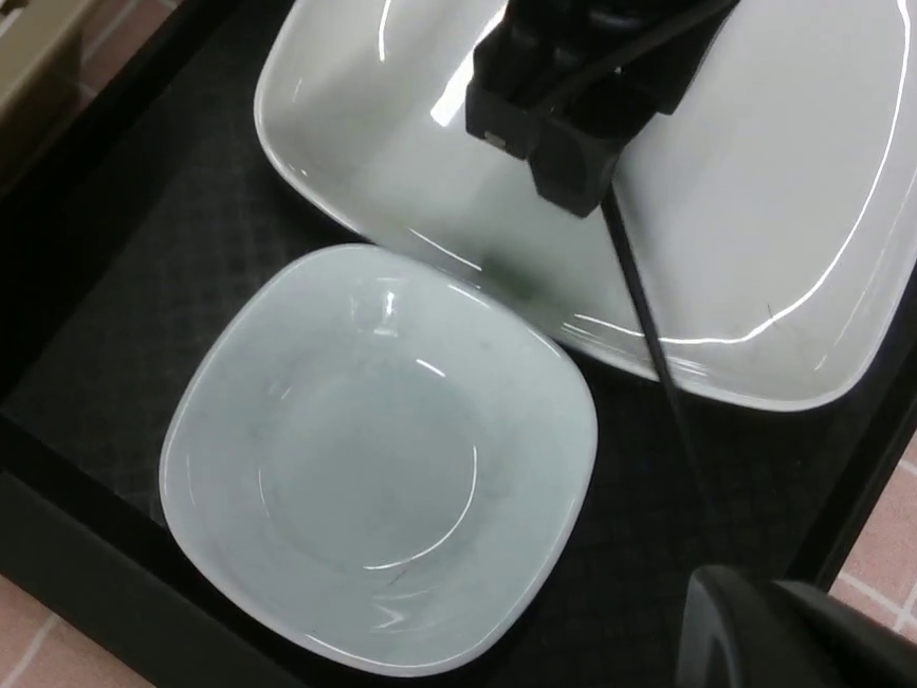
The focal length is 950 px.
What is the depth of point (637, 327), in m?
0.344
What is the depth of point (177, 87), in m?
0.358
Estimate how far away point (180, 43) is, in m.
0.359
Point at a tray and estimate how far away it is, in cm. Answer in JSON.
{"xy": [70, 350], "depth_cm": 33.2}
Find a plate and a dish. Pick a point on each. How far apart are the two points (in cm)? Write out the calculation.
Plate: at (778, 243), depth: about 35.6 cm
Dish: at (376, 467), depth: about 32.5 cm
Gap across the image: about 17.0 cm
Depth gap = 35.6 - 32.5 = 3.1 cm
Distance = sqrt(gap across the image^2 + depth gap^2) = sqrt(17.0^2 + 3.1^2) = 17.3 cm
